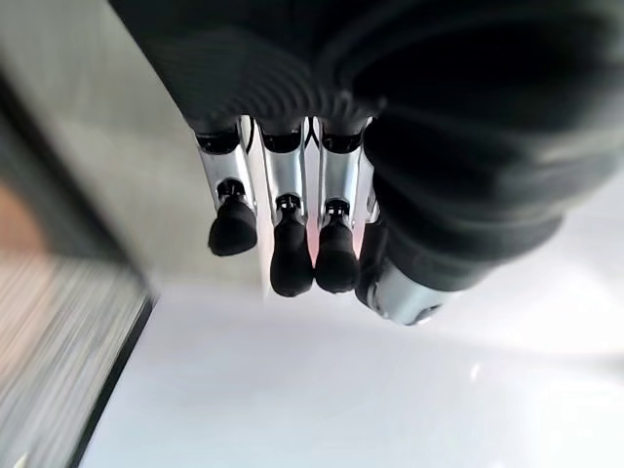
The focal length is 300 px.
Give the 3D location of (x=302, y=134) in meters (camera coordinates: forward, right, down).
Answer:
(0.122, -0.006, -0.047)

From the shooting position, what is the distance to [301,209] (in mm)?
156

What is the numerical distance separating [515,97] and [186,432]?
1.350 m

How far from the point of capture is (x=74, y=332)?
1042mm

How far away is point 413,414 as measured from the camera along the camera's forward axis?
1160 millimetres

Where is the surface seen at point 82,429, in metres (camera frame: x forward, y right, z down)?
(1.057, -0.818, 0.617)

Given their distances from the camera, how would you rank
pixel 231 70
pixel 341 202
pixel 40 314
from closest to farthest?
pixel 231 70 < pixel 341 202 < pixel 40 314

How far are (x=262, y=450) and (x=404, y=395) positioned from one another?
0.566m

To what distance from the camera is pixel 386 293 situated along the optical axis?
0.116 meters

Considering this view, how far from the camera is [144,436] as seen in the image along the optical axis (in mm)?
1075

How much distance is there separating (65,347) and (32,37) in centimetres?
119.1

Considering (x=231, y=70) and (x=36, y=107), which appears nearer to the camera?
(x=231, y=70)

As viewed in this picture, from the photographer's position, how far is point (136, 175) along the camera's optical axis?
0.215 metres

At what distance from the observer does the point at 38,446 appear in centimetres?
95.1

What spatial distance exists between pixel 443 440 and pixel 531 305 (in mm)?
599

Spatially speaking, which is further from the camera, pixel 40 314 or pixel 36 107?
pixel 40 314

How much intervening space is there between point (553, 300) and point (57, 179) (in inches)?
56.06

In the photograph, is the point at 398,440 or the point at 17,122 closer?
the point at 17,122

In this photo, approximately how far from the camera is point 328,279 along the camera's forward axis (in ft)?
0.394

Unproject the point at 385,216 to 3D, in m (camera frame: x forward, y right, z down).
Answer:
(0.073, 0.016, -0.008)

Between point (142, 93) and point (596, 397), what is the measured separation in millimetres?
1805

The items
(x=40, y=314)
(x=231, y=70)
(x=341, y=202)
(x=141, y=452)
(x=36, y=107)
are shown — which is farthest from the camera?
(x=141, y=452)

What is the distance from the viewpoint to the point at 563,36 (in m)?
0.036
